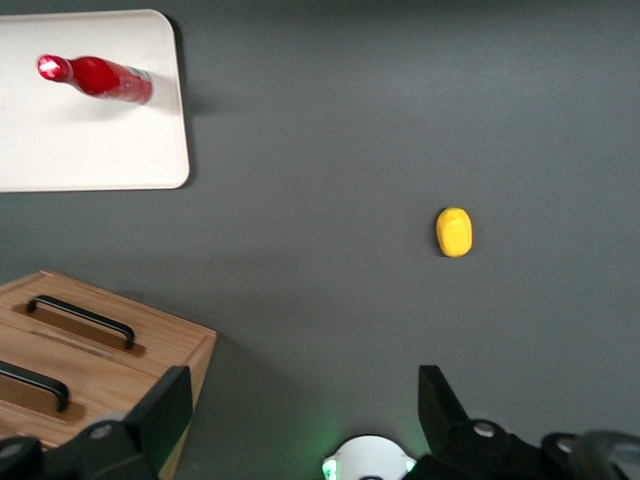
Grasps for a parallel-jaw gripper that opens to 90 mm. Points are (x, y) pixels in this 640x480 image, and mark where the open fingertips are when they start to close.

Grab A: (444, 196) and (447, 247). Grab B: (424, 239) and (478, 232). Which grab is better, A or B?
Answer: B

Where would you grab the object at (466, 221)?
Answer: [[429, 232], [473, 228]]

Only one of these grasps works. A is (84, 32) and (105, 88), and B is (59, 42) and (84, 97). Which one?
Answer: B

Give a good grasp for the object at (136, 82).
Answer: [[60, 36], [89, 101]]

